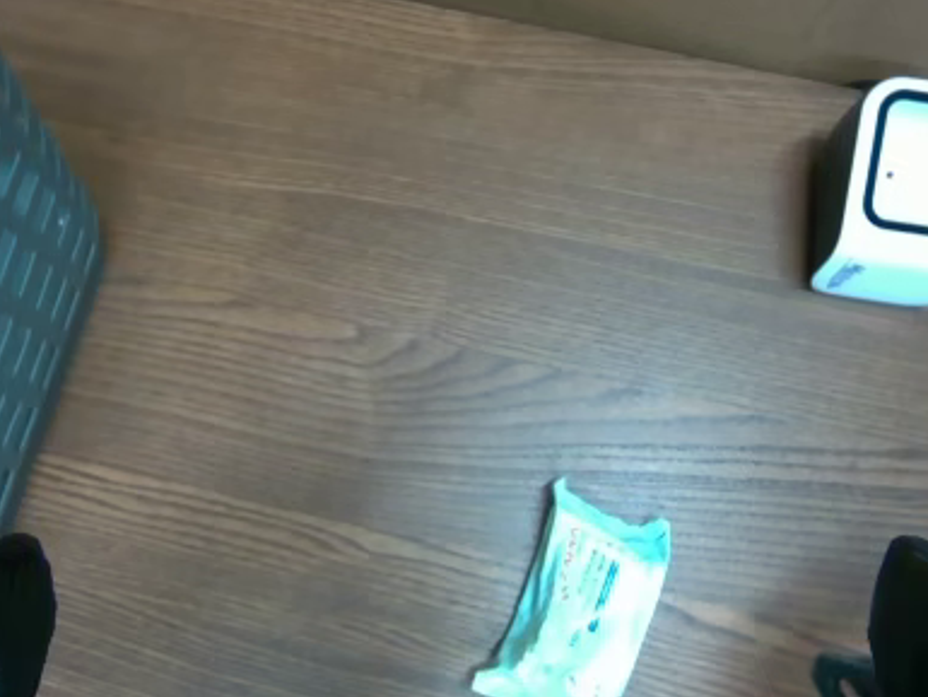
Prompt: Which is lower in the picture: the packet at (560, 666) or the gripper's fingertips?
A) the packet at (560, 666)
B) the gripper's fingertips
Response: A

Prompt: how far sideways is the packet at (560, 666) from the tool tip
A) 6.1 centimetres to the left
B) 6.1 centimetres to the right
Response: B

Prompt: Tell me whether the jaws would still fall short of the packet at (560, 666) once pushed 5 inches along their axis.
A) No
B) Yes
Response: B

